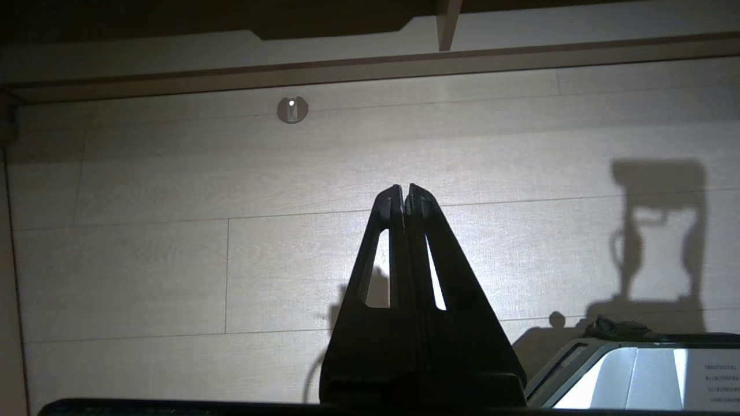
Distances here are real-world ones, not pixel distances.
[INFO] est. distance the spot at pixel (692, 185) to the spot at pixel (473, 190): 381 millimetres.
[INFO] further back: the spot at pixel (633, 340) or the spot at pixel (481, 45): The spot at pixel (481, 45).
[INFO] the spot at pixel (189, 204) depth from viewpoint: 686 millimetres.
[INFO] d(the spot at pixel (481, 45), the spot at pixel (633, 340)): 500 millimetres.
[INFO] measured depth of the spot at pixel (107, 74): 671 millimetres.
